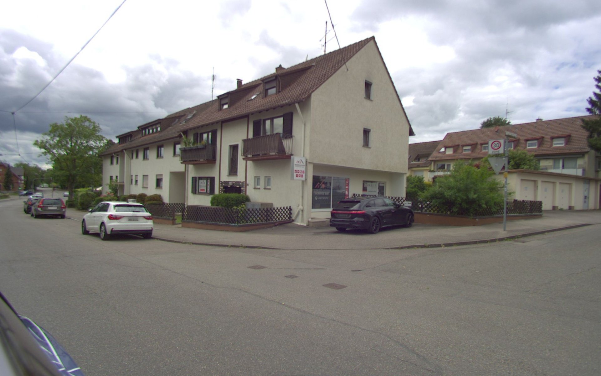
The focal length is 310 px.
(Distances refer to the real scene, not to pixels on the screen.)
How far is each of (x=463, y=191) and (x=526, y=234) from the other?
3139mm

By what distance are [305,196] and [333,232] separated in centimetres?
407

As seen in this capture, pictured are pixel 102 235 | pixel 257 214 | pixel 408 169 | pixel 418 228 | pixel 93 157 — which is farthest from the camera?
pixel 93 157

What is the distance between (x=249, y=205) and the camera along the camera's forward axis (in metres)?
14.1

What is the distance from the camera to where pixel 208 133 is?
22.9m

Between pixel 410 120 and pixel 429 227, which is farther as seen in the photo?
pixel 410 120

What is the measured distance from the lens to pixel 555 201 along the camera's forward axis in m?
23.5

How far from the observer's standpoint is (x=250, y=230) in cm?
1216

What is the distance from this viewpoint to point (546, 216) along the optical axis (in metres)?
17.5

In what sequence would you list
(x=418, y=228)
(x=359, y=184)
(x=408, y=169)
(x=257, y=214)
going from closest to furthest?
(x=418, y=228) < (x=257, y=214) < (x=359, y=184) < (x=408, y=169)

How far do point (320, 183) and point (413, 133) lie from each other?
30.8 ft

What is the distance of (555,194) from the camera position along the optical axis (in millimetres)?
23516

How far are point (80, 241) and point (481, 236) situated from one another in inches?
497

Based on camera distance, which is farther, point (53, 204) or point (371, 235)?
point (53, 204)

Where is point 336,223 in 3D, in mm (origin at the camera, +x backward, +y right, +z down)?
(-13460, 1756, 1528)

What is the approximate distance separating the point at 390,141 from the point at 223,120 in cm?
1111

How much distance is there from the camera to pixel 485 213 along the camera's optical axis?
1459 cm

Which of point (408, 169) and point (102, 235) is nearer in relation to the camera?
point (102, 235)

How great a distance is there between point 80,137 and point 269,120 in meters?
42.4

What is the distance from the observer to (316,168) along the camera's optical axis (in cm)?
1706

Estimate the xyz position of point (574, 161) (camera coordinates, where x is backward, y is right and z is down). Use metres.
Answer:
(-38.70, 34.49, -3.04)

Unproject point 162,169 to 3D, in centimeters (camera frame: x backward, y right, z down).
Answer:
(-2837, -1209, -153)

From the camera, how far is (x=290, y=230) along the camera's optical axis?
12.4m
